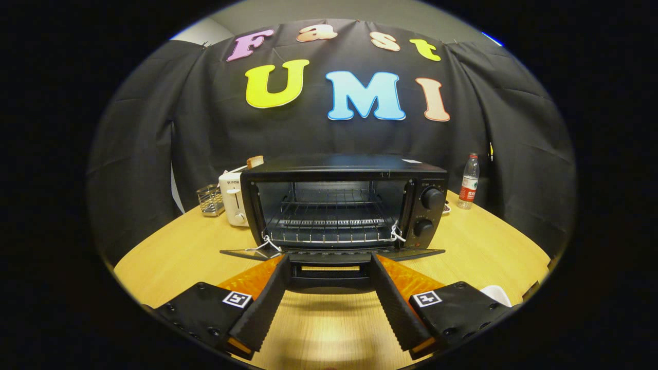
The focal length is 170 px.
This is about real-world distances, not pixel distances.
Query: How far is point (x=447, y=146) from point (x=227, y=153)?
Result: About 110.4 centimetres, straight-line.
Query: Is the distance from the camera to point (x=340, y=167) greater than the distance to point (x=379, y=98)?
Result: No
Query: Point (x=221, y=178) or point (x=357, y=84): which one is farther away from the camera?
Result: point (x=357, y=84)
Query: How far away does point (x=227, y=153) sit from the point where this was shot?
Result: Estimated at 67.0 centimetres.
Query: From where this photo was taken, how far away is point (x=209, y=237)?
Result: Somewhere near 35.1 centimetres.
